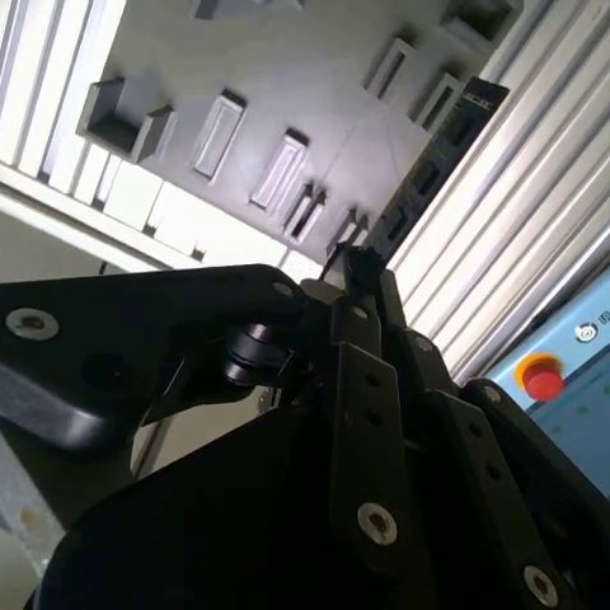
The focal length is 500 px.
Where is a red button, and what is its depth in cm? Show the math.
Location: (543, 381)
Endpoints: (534, 365), (551, 399)
Apparent size = sqrt((551 - 534)^2 + (399 - 365)^2) = 38 px
True size: about 3.0 cm
Depth = focal length * true size / apparent size = 500 * 3.0 / 38 = 39.5 cm
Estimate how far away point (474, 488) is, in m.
0.075
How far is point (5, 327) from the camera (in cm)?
6.8
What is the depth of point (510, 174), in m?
0.358
